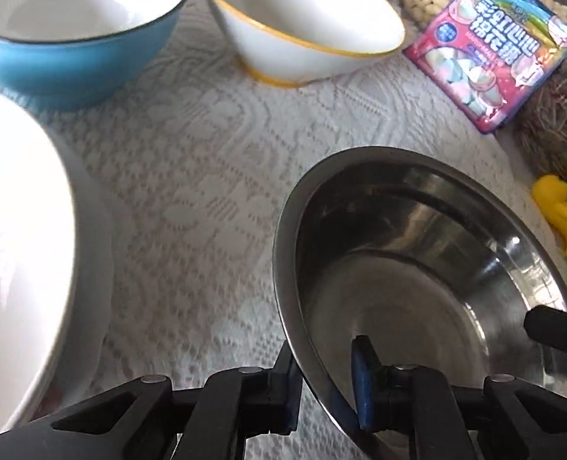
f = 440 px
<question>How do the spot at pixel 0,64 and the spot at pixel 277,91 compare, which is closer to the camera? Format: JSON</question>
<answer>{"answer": "spot at pixel 0,64"}</answer>
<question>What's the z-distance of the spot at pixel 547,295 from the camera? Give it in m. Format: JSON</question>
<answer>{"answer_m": 0.194}</answer>
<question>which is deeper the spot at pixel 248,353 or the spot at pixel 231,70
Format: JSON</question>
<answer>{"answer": "spot at pixel 231,70"}</answer>
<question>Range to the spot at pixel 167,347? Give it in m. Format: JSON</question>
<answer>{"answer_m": 0.192}</answer>
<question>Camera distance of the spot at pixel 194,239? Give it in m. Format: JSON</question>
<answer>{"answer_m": 0.227}</answer>
